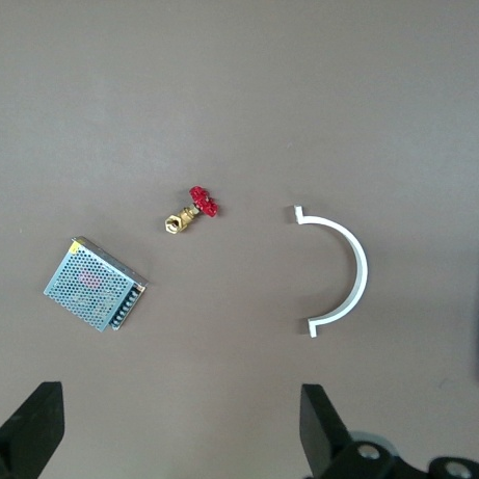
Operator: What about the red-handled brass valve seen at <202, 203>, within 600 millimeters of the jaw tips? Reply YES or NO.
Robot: YES
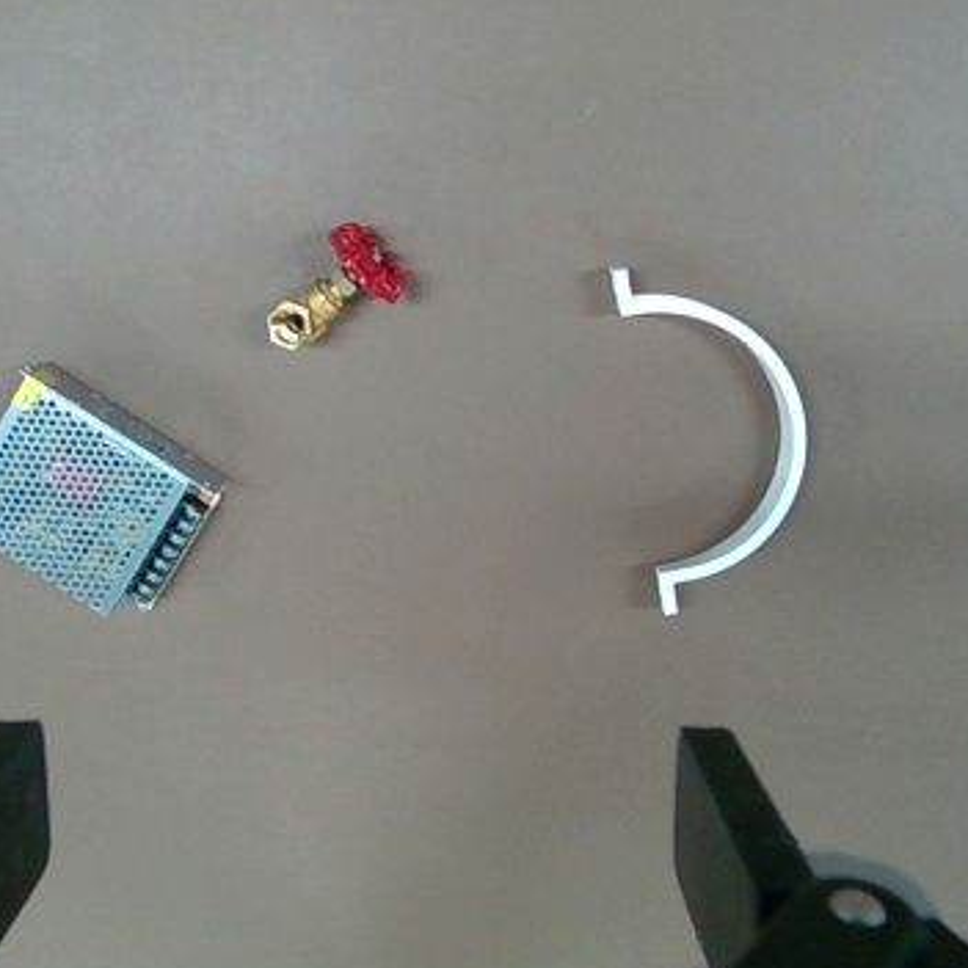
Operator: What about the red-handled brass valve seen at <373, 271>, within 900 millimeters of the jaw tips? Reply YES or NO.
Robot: YES
